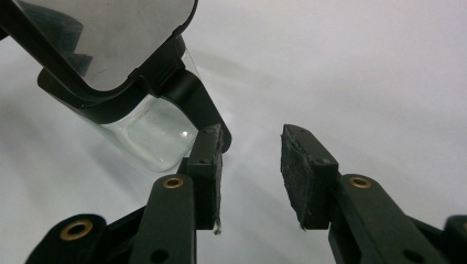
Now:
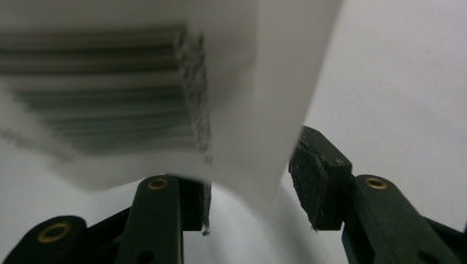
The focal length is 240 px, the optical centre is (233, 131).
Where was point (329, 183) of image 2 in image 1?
on the gripper
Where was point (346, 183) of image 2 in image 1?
on the gripper
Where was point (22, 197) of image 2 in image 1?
out of view
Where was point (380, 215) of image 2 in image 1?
on the gripper
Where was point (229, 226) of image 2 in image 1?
[48, 122]
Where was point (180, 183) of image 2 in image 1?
on the gripper
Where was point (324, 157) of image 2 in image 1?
on the gripper
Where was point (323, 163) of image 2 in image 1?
on the gripper
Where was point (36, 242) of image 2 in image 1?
on the gripper
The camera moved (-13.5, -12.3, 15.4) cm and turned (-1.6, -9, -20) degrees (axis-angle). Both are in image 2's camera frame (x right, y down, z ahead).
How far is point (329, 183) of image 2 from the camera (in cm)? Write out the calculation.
Match in image 1: it moves with the camera, so can't triangulate
Depth by eye ≈ 7.0 cm
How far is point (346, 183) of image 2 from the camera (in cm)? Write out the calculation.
Match in image 1: it moves with the camera, so can't triangulate
Depth by eye ≈ 7.0 cm
